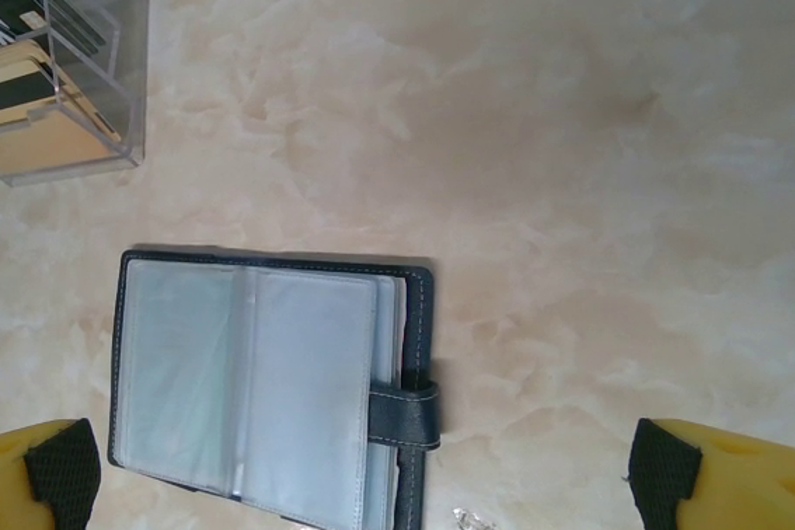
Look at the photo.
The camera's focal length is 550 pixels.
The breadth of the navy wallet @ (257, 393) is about 10.2 centimetres.
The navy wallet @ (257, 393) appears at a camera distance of 22.4 centimetres.
